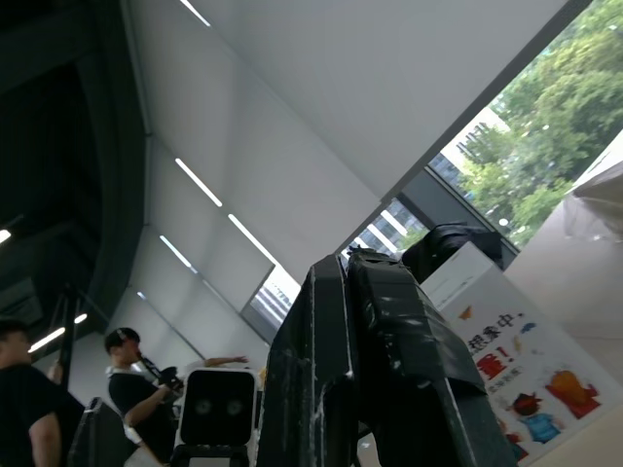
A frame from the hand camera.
- Could you check if the spot at pixel (592, 207) is closer to the camera than 200 mm?
= No.
- Tell me whether the spot at pixel (542, 410) is closer to the camera than the spot at pixel (376, 266).
= No.
- What's the front-to-back distance from the spot at pixel (201, 444) to the spot at pixel (528, 445), relative to the camera, in millimeters? Leave out the unit.
= 97
- How far into the scene is the spot at pixel (548, 32), counting from the camera, in millimeters? Leave out the unit.
= 1130
